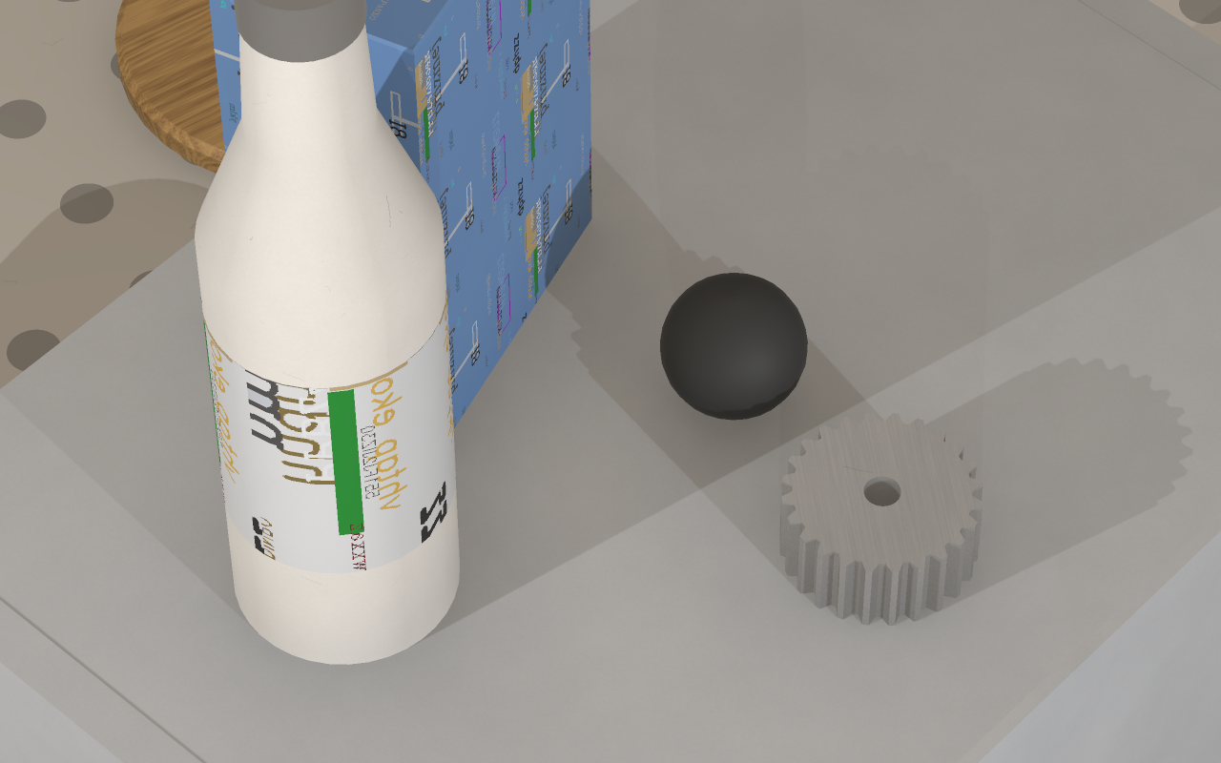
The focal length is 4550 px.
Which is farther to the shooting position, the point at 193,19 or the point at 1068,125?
the point at 193,19

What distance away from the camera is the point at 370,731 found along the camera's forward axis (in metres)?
1.174

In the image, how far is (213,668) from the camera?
1186 mm

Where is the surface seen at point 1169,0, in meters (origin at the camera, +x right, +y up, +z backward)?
(0.212, 0.144, -1.726)

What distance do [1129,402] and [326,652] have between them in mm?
232

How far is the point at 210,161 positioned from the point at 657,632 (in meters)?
0.519

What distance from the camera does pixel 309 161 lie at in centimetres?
105.5

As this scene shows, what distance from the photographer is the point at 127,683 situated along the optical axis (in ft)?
3.883

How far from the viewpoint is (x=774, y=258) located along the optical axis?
1273 mm

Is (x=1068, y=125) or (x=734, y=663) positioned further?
(x=1068, y=125)

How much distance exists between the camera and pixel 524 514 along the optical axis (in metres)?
1.218

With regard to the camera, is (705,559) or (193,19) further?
(193,19)

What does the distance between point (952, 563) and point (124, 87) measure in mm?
593

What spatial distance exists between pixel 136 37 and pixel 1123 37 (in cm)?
49.4

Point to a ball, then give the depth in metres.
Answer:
[734, 346], 1.208 metres

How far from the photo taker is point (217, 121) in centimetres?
167.0

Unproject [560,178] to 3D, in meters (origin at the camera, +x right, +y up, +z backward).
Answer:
(-0.014, 0.055, -1.243)

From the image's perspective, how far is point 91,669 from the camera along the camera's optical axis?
3.892 feet
